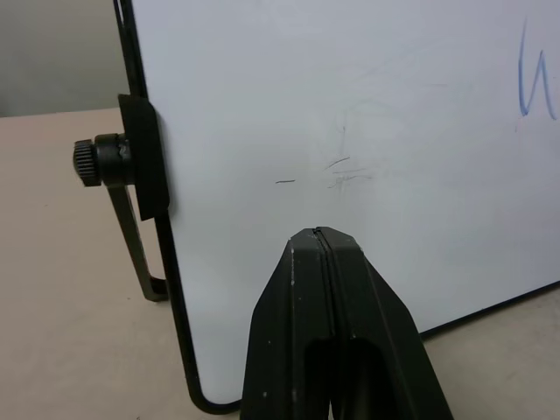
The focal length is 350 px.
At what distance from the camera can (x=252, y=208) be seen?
114mm

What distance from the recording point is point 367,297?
65mm

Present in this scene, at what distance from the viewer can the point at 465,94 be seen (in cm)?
13.3

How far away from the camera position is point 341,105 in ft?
0.384

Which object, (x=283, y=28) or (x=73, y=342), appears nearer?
(x=283, y=28)

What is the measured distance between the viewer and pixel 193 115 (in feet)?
0.338

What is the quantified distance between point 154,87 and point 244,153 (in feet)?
0.105

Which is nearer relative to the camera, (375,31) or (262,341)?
(262,341)

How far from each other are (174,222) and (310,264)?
54 mm

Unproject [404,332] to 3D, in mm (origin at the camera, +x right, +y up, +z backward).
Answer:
(22, -22, -62)

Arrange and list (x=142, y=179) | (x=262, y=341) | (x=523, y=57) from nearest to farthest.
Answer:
(x=262, y=341), (x=142, y=179), (x=523, y=57)

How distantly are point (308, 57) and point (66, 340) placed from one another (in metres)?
0.160

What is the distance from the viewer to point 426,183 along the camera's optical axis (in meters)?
0.136

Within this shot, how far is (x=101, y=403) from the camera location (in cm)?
13.1

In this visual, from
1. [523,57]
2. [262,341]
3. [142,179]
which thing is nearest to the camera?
[262,341]

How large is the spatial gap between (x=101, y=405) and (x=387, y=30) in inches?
6.82

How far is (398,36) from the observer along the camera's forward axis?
0.118m

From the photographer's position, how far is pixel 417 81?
0.125 meters

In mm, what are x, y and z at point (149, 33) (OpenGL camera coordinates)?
(-36, 50, -95)

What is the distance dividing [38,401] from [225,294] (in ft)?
0.297

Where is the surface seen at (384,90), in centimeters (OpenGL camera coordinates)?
(3.7, 4.3, -12.1)

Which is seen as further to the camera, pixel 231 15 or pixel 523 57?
pixel 523 57

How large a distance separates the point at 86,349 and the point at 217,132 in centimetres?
11.9
